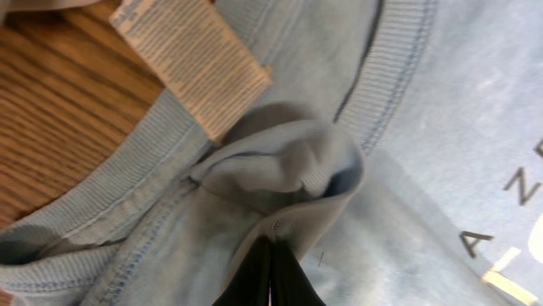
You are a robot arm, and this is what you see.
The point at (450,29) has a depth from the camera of 0.09m.
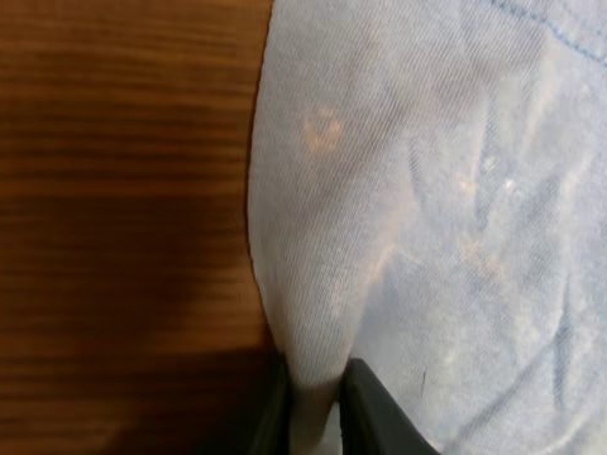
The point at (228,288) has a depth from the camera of 0.10m.
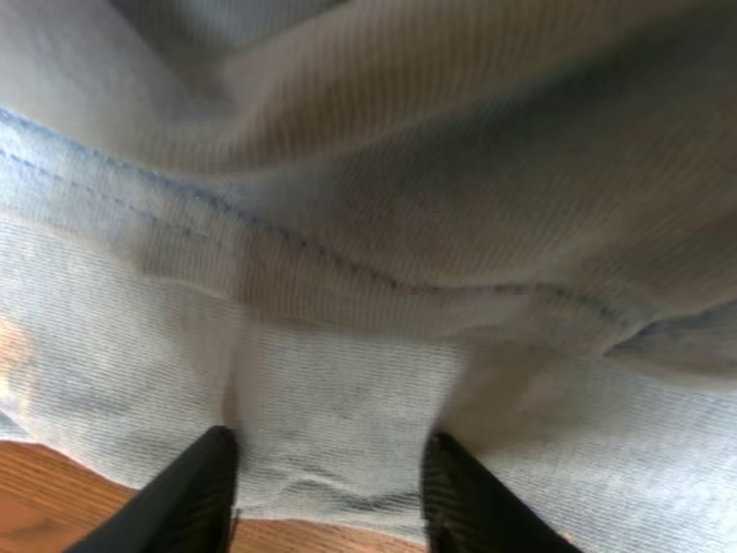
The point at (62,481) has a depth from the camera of 0.13m.
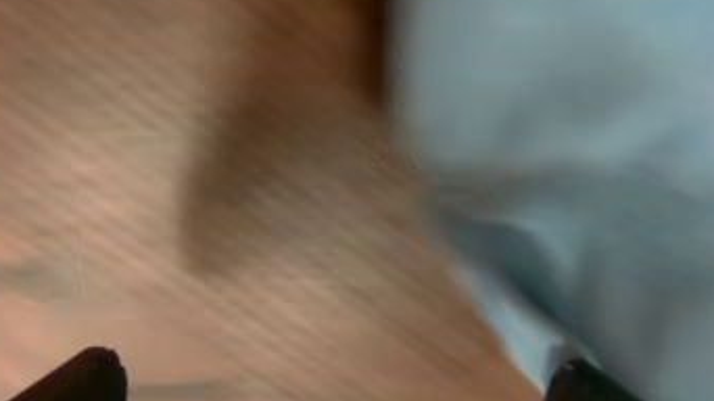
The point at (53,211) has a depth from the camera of 0.11m.
